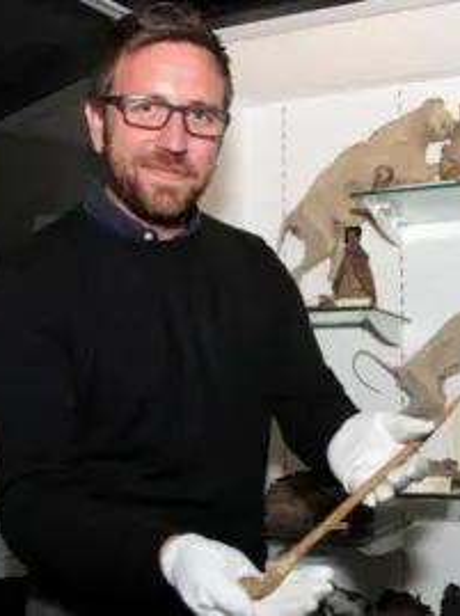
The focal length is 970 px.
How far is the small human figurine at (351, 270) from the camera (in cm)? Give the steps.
Endpoints: (354, 225), (354, 301)
Actual span ≈ 13.2 cm
Span in the image = 301 - 225 = 76 px
Distance = focal length · actual span / span in the image = 970 · 13.2 / 76 = 168.5 cm
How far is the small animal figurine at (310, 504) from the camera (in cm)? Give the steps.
Endpoints: (265, 496), (346, 496)
Actual span ≈ 13.6 cm
Span in the image = 346 - 265 = 81 px
Distance = focal length · actual span / span in the image = 970 · 13.6 / 81 = 162.9 cm
